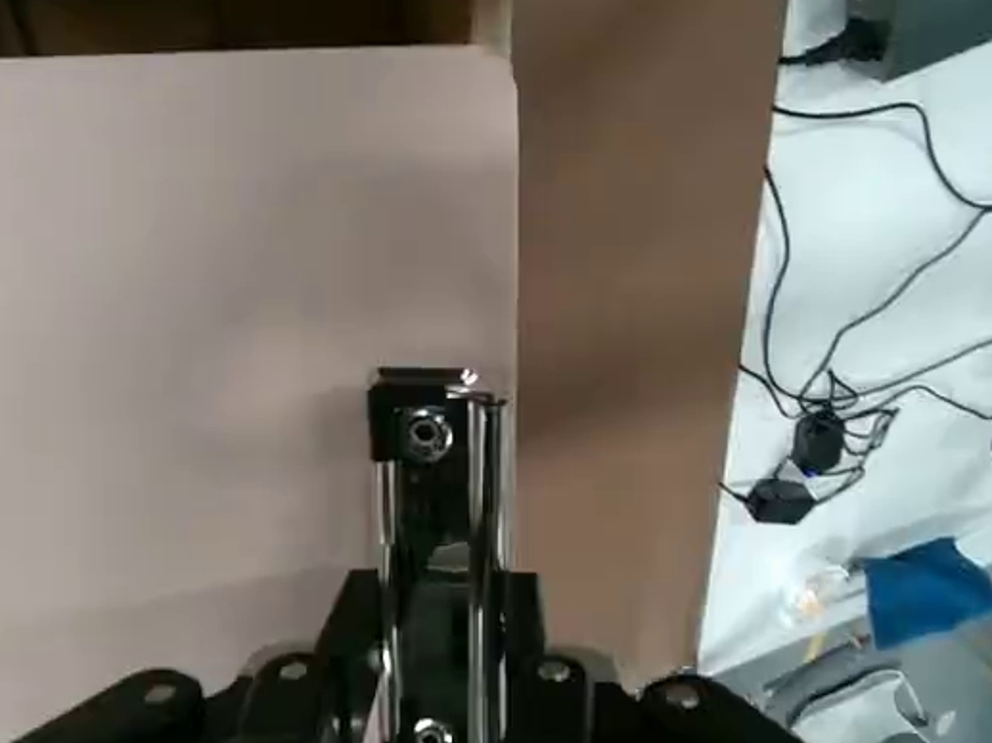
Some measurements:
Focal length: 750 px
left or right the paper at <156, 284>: left
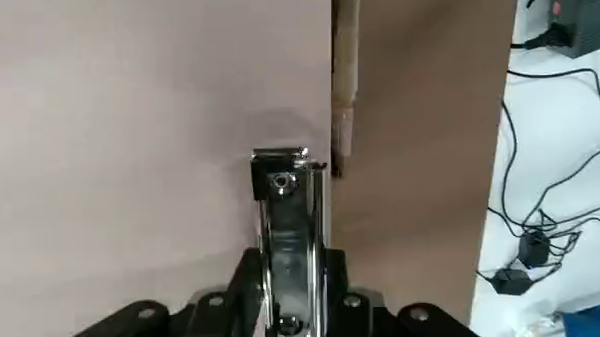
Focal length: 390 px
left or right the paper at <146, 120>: left
